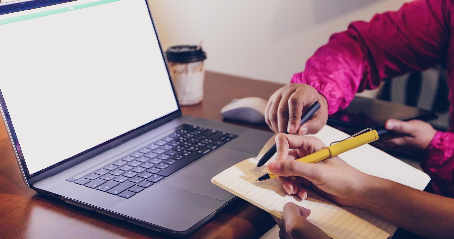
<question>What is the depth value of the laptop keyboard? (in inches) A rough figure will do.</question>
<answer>25</answer>
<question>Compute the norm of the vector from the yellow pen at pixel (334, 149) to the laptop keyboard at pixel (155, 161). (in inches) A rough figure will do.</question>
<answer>8</answer>
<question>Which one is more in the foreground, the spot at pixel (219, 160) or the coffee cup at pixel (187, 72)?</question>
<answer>spot at pixel (219, 160)</answer>
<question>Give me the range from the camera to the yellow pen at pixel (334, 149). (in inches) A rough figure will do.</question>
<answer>23</answer>
